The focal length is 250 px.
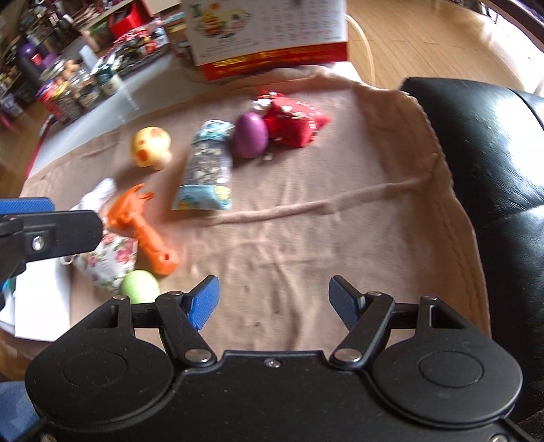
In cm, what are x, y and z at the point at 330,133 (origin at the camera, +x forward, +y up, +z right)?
(31.5, 12.6, 7.2)

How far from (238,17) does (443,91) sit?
0.305m

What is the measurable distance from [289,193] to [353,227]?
3.27 inches

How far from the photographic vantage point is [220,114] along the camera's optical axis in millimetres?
359

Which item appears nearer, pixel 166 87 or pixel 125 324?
pixel 125 324

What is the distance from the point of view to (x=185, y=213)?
30.8 centimetres

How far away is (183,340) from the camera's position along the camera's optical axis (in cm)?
6.3

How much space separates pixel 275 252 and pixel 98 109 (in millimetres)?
569

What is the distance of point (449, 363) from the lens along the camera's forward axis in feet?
0.153

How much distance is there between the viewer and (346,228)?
273mm

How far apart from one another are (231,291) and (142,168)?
238 mm

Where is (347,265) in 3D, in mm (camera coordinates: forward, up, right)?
(260, -39, 75)

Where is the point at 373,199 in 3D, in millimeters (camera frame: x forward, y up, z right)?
(275, 33, 111)

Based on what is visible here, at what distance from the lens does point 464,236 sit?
0.742 feet

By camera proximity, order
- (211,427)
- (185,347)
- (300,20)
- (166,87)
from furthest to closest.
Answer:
(166,87), (300,20), (185,347), (211,427)

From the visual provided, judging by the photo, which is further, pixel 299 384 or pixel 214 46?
pixel 214 46

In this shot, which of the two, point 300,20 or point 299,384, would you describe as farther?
point 300,20

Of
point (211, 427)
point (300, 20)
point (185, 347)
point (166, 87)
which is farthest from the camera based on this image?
point (166, 87)

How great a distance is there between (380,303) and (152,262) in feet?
0.870

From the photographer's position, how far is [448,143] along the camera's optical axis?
0.251 m

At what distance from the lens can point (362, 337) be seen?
0.215 feet

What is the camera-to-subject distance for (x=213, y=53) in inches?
11.72

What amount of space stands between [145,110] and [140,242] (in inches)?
11.39
